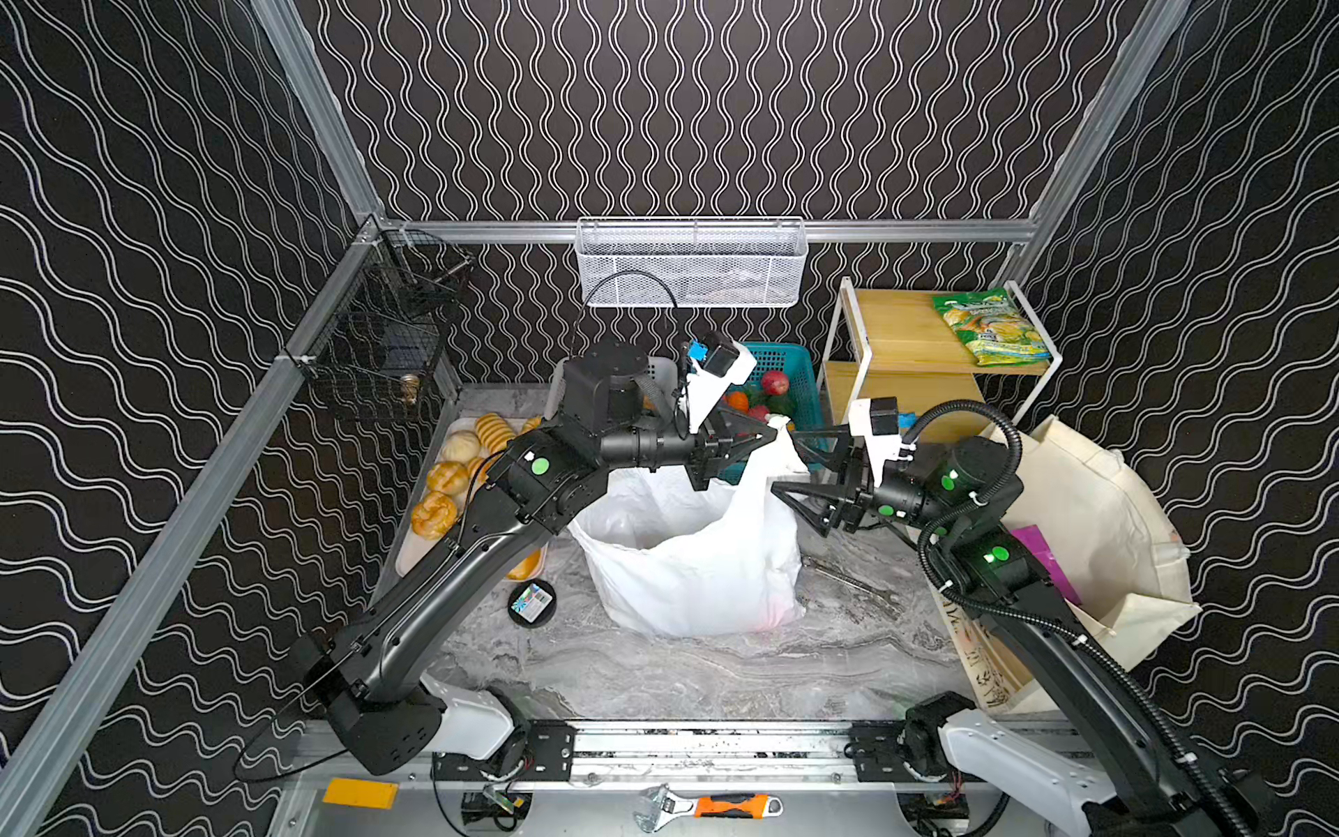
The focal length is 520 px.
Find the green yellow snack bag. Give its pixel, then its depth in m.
(996, 333), 0.801 m
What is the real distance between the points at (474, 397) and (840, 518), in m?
0.963
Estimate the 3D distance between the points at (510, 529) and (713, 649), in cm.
55.0
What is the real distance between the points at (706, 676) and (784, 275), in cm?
67.5
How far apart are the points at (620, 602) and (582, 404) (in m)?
0.429
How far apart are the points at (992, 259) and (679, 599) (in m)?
0.877
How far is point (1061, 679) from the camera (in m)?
0.458
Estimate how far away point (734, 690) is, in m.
0.822
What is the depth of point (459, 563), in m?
0.417
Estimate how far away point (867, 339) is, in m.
0.801
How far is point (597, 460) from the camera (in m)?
0.464
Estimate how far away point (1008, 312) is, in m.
0.831
